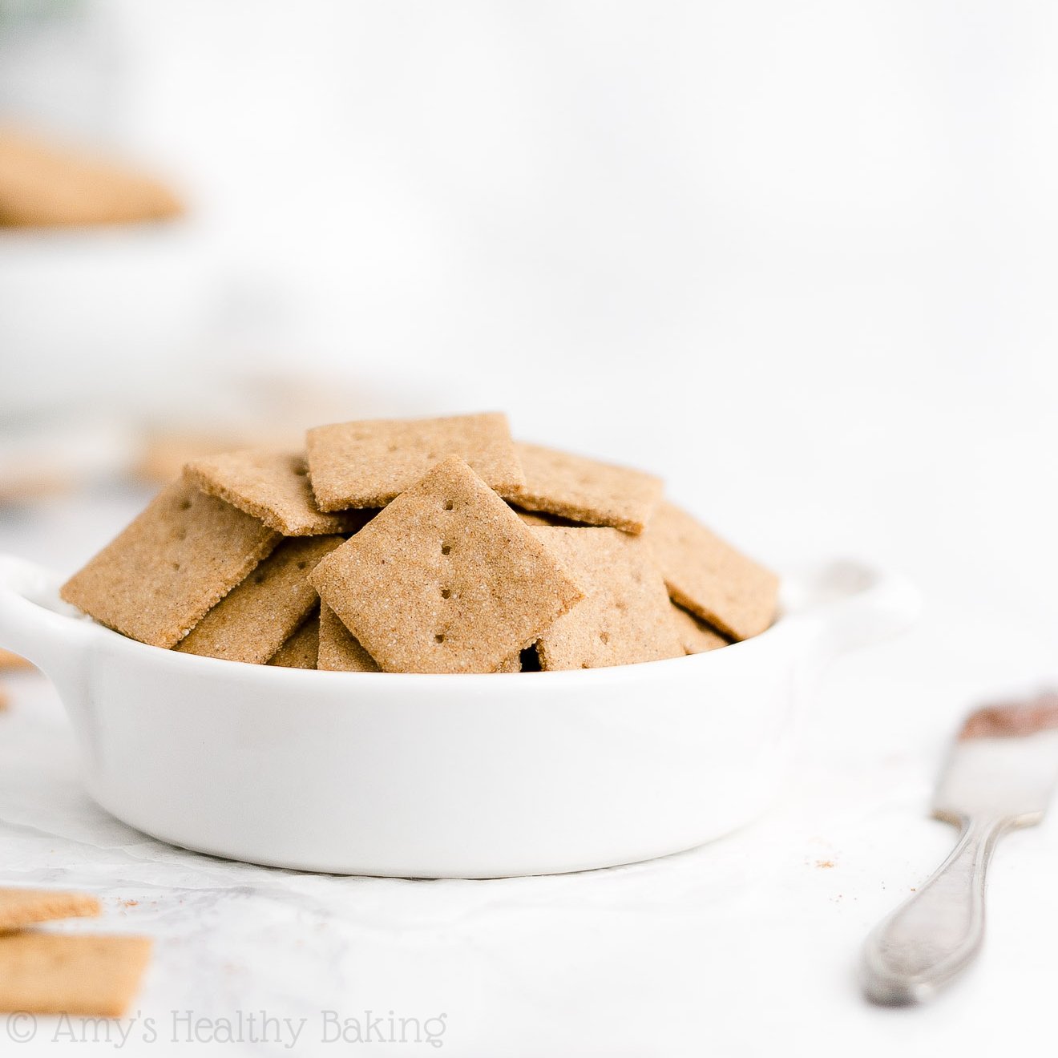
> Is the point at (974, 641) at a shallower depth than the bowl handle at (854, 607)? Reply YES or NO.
NO
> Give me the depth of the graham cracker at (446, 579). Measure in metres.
It's about 0.383 metres away.
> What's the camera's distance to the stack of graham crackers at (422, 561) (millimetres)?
Approximately 384 millimetres.
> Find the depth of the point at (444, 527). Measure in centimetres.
38.7 centimetres, roughly.
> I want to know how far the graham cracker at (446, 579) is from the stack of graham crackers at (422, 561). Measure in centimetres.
About 0.6 centimetres.
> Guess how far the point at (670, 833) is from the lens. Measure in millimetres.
Around 393 millimetres.
